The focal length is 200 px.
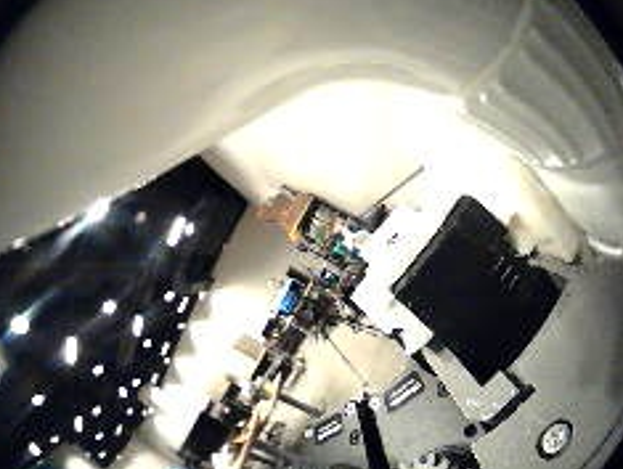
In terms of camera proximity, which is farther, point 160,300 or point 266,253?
point 266,253

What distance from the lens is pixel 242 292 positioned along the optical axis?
5381 millimetres

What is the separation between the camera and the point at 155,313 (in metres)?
3.920

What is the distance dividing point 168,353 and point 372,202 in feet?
23.731

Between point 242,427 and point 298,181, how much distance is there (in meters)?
2.584

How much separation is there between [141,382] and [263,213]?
277.09 inches

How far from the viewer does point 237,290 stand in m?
5.422

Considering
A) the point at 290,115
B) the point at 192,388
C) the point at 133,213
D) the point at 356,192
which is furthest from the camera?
the point at 192,388

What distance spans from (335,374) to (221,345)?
412.4 centimetres

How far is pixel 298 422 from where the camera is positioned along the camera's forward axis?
2.163m

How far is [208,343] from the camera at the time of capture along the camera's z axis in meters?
5.007

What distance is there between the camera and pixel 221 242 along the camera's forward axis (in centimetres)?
559.3

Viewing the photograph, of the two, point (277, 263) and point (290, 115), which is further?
point (277, 263)

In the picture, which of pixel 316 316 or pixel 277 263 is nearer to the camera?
pixel 316 316

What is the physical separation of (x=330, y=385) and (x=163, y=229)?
4.016 m

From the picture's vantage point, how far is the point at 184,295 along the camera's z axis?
15.890 feet

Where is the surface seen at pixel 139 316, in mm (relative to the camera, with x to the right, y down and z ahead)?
(-3825, 1756, 3339)

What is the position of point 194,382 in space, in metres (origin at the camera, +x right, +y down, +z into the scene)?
(-3.501, 4.399, 4.516)

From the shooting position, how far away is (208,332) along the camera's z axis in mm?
5125

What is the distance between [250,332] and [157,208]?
3890 mm

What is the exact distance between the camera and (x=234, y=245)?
5.851 meters

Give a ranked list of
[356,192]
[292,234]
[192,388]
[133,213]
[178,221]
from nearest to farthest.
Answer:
[356,192] < [292,234] < [133,213] < [178,221] < [192,388]

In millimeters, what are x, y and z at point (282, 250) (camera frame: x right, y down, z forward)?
(-813, 440, 5597)
